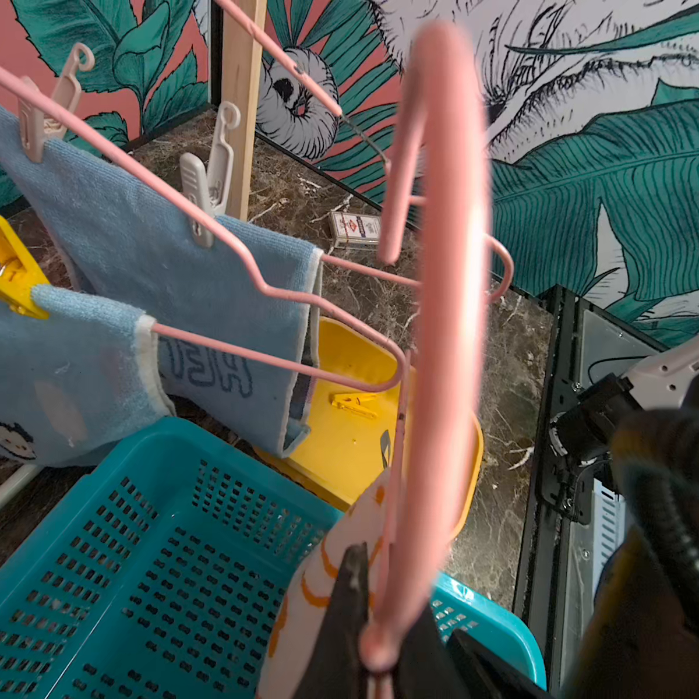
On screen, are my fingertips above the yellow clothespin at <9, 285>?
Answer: no
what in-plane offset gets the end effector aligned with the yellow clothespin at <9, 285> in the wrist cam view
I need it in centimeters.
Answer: 15.4 cm to the left, 3.2 cm up
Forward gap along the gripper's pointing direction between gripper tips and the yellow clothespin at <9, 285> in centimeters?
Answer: 9.7 cm
